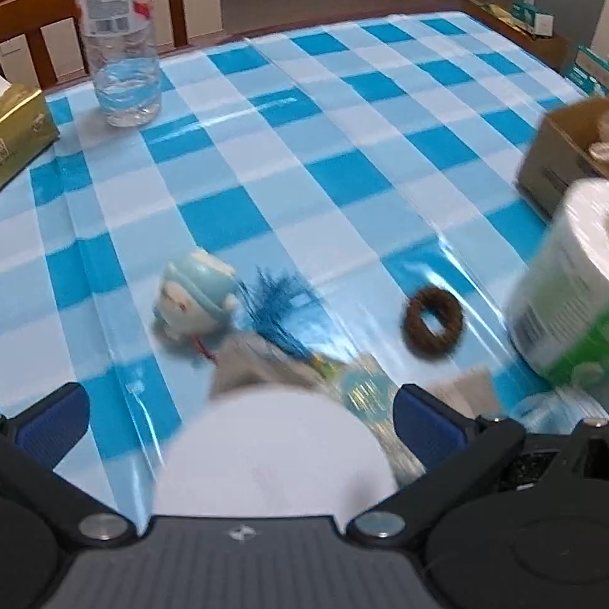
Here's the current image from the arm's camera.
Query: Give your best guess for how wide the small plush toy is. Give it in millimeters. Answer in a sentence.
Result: The small plush toy is approximately 46 millimetres in width.
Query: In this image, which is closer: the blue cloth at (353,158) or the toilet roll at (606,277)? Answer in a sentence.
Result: The nearer to the camera, of the blue cloth at (353,158) and the toilet roll at (606,277), is the toilet roll.
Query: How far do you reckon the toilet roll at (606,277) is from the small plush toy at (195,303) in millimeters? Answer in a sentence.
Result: The distance of the toilet roll at (606,277) from the small plush toy at (195,303) is about 229 millimetres.
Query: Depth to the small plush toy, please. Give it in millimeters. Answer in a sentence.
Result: The small plush toy appears at a camera distance of 266 millimetres.
